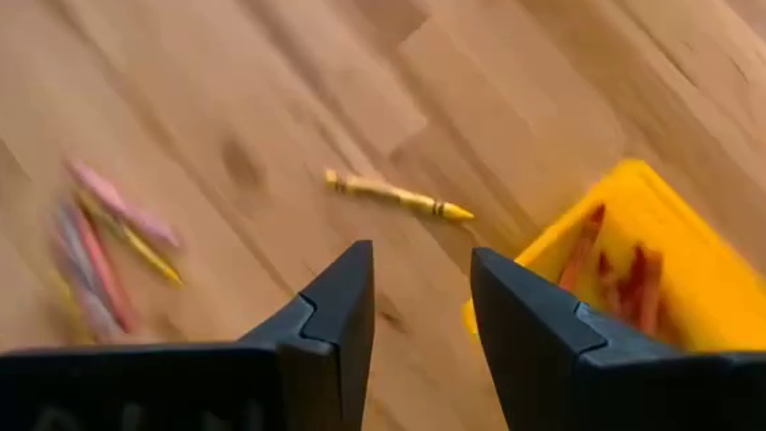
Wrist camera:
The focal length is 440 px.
If I wanted my jaws lined up with the yellow crayon seen at [349, 185], how far would I slide sideways?
A) left 38 millimetres
B) right 38 millimetres
A)
fingertips to the yellow crayon seen at [349, 185], forward component along the gripper's pointing direction only?
A) 55 millimetres
B) 113 millimetres
C) 161 millimetres
D) 79 millimetres
C)
